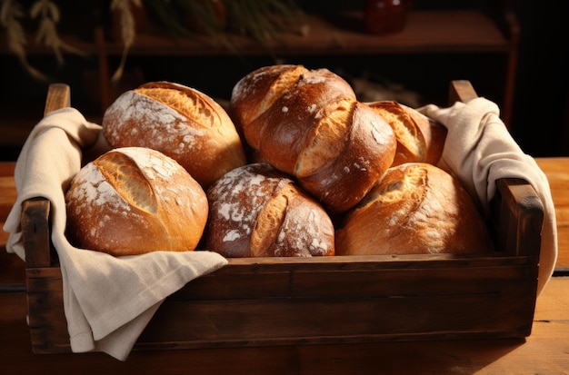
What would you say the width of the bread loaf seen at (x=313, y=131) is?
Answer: It's about 0.114 m across.
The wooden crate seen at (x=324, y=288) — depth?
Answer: Around 1.094 m.
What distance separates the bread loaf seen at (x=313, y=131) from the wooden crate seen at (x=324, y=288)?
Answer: I'd say 0.180 m.
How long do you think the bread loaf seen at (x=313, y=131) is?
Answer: About 0.176 m.
